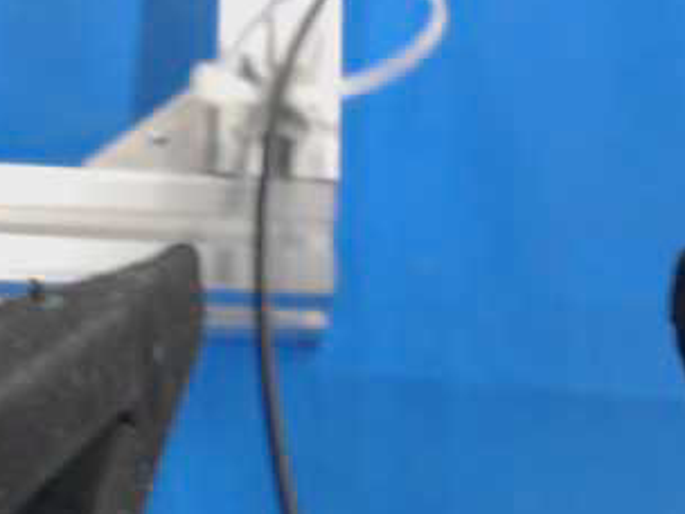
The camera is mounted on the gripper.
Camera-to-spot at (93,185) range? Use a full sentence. The depth of the spot at (93,185) is 0.323 metres.
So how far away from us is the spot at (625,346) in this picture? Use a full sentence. The distance from the camera to the spot at (625,346) comes out to 0.355 metres.
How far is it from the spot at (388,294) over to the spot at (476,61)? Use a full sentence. distance from the spot at (388,294) to the spot at (476,61) is roughly 0.078 metres
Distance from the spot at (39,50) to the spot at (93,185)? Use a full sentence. The actual distance between the spot at (93,185) and the spot at (39,50) is close to 0.068 metres.
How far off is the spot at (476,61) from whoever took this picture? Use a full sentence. The distance from the camera to the spot at (476,61) is 0.392 metres.
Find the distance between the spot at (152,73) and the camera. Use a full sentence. The camera is separated from the spot at (152,73) by 0.376 metres.
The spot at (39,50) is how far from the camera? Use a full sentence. The distance between the lens and the spot at (39,50) is 0.375 metres.
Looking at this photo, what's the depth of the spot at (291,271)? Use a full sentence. The spot at (291,271) has a depth from the camera of 0.320 metres.
